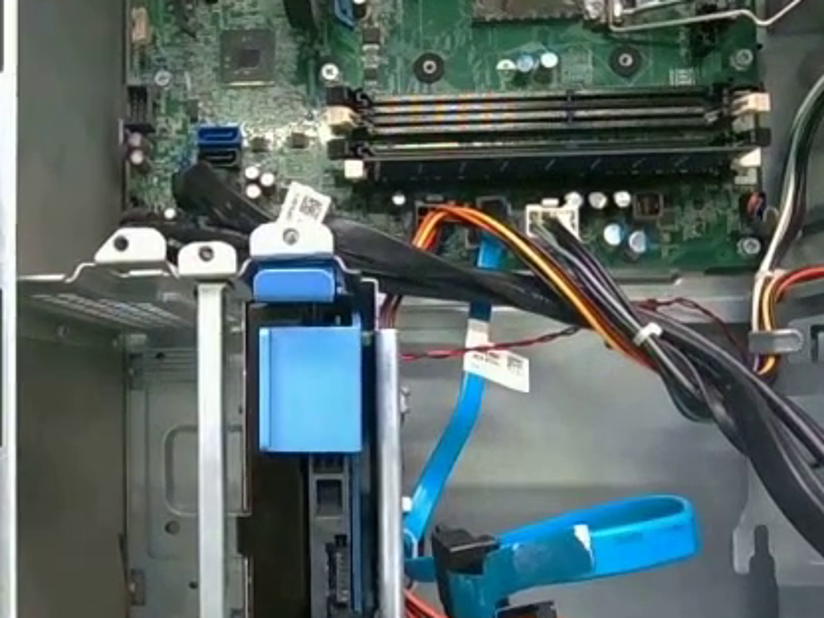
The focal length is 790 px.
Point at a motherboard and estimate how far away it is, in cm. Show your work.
Pixel: (401, 44)
Edges: (129, 74), (757, 74)
Apparent size = 757 - 129 = 628 px
Real size ≈ 24.2 cm
Distance = focal length · real size / apparent size = 790 · 24.2 / 628 = 30.4 cm
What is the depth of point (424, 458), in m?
0.317
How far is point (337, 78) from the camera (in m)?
0.307
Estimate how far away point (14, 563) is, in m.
0.157
